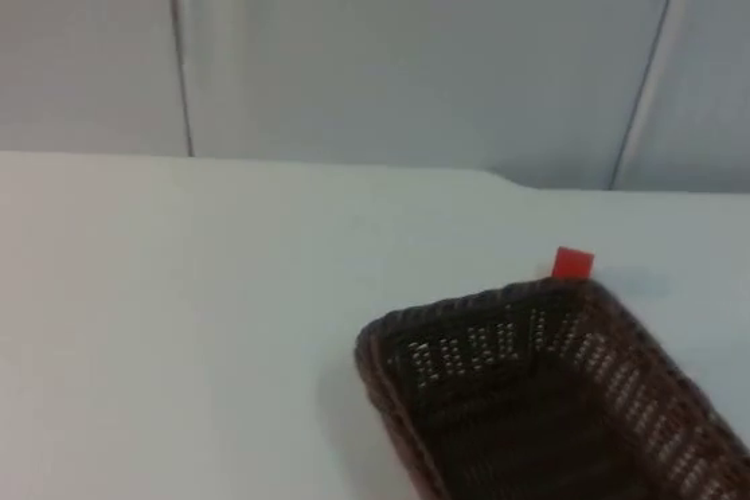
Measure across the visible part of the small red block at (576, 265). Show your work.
True span ≈ 2.8 cm
Opposite edges: (555, 261), (591, 268)
Apparent span = √((591 - 555)² + (268 - 261)²) = 37 px
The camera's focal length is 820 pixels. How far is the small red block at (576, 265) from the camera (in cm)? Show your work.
Depth = focal length × true span / apparent span = 820 × 2.8 / 37 = 62.1 cm
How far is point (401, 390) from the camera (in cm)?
54.1
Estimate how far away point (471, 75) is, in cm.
71.4
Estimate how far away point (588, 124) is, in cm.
76.1
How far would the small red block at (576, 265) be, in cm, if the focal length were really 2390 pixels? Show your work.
Depth = focal length × true span / apparent span = 2390 × 2.8 / 37 = 180.9 cm
